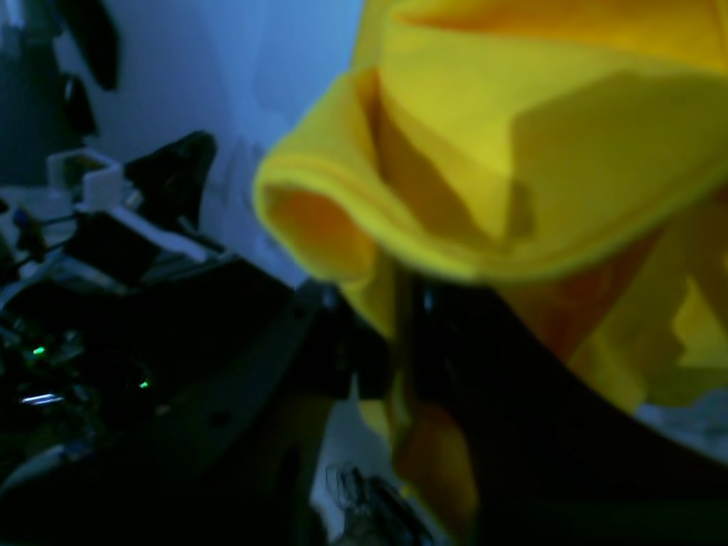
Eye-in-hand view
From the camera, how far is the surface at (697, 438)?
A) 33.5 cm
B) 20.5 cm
B
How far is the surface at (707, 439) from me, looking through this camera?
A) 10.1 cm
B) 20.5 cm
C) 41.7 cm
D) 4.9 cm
B
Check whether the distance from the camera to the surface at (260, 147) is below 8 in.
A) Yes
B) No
B
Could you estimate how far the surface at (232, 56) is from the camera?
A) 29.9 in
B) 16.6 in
B
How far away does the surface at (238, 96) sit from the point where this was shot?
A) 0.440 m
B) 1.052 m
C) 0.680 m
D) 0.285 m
A
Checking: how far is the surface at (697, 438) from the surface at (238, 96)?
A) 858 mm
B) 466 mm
B
